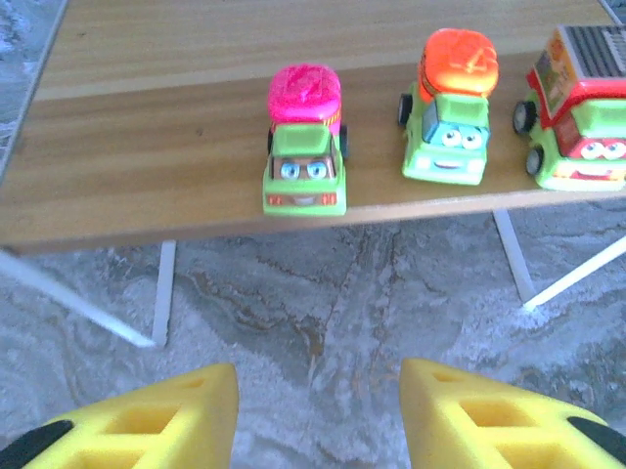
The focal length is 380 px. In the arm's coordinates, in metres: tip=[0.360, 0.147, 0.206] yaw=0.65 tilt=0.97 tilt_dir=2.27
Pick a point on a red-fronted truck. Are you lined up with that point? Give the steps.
Red-fronted truck: at (577, 107)
Spot straight below the gripper: (339, 427)
Gap right in the image ≈ 0.091 m
Gap up in the image ≈ 0.084 m
Image right, in the arm's axes = (cos(yaw), sin(yaw)) = (cos(0.65), sin(0.65)) = (0.796, 0.605)
Image up, in the arm's axes = (-sin(yaw), cos(yaw)) = (-0.605, 0.796)
Move = gap right * image right + gap up * image up = 0.091 * (0.796, 0.605) + 0.084 * (-0.605, 0.796) = (0.022, 0.122) m
Goal = tip + move = (0.360, 0.147) + (0.022, 0.122) = (0.382, 0.269) m
Distance to move = sqrt(0.022^2 + 0.122^2) = 0.124 m
Lined up (within 0.02 m)? 0.124 >= 0.02, so no
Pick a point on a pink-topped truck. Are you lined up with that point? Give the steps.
Pink-topped truck: at (305, 137)
Spot straight below the gripper: (339, 427)
Gap right in the image ≈ -0.002 m
Gap up in the image ≈ 0.074 m
Image right, in the arm's axes = (cos(yaw), sin(yaw)) = (cos(0.65), sin(0.65)) = (0.796, 0.605)
Image up, in the arm's axes = (-sin(yaw), cos(yaw)) = (-0.605, 0.796)
Move = gap right * image right + gap up * image up = -0.002 * (0.796, 0.605) + 0.074 * (-0.605, 0.796) = (-0.046, 0.058) m
Goal = tip + move = (0.360, 0.147) + (-0.046, 0.058) = (0.314, 0.205) m
Distance to move = sqrt((-0.046)^2 + 0.058^2) = 0.074 m
Lined up (within 0.02 m)? 0.074 >= 0.02, so no
